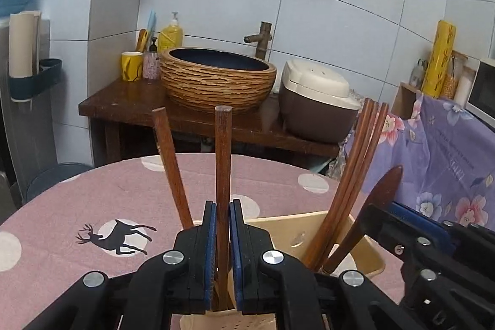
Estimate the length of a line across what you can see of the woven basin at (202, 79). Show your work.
Real size ≈ 34.0 cm
Opposite edges: (160, 73), (271, 89)
Size in pixels = √((271 − 160)² + (89 − 73)²) = 112 px
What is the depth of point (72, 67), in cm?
70.5
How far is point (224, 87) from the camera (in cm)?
69.4
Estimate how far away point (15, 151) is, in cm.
60.2
